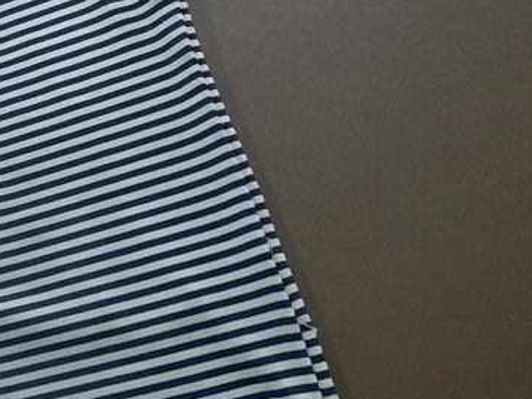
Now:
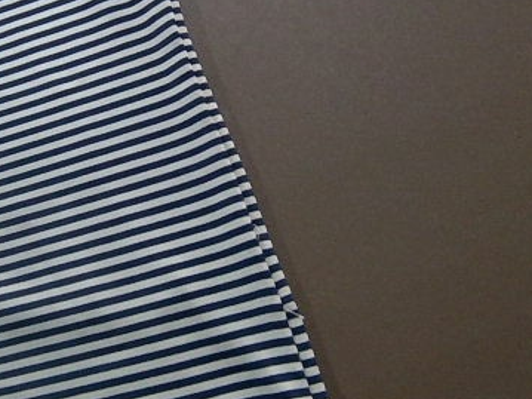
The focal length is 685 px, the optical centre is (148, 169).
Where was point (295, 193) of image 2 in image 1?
[308, 206]
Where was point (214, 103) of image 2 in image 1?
[226, 116]
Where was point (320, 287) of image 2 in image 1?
[333, 299]
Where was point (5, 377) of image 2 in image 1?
[24, 388]
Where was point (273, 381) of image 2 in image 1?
[288, 393]
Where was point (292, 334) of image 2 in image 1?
[306, 346]
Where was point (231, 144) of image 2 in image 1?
[244, 157]
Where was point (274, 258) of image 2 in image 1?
[288, 271]
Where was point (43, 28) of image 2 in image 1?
[55, 42]
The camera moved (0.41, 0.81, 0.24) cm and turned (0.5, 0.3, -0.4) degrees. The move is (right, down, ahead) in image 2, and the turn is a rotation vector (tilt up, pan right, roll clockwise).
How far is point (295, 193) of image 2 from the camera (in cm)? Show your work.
In image 1: (308, 206)
Lens distortion: small
Without the rotation = (308, 206) rotated by (-0.5, -0.3, 0.4) degrees = (304, 213)
Disparity in y = 213 − 193 = 20 px
Pixels from centre = 213 − 169 = 44 px
Depth = (focal length × move down − pixels from centre × move ahead) / disparity = (685 × 0.81 − 44 × 0.24) / 20 = (554.85 − 10.56) / 20 = 544.29 / 20 = 27.2 cm
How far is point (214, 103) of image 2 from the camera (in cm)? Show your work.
In image 1: (226, 116)
Lens distortion: small
Without the rotation = (226, 116) rotated by (-0.5, -0.3, 0.4) degrees = (223, 123)
Disparity in y = 123 − 103 = 20 px
Pixels from centre = 123 − 169 = -46 px
Depth = (focal length × move down − pixels from centre × move ahead) / disparity = (685 × 0.81 − (-46) × 0.24) / 20 = (554.85 − (-11.04)) / 20 = 565.89 / 20 = 28.3 cm
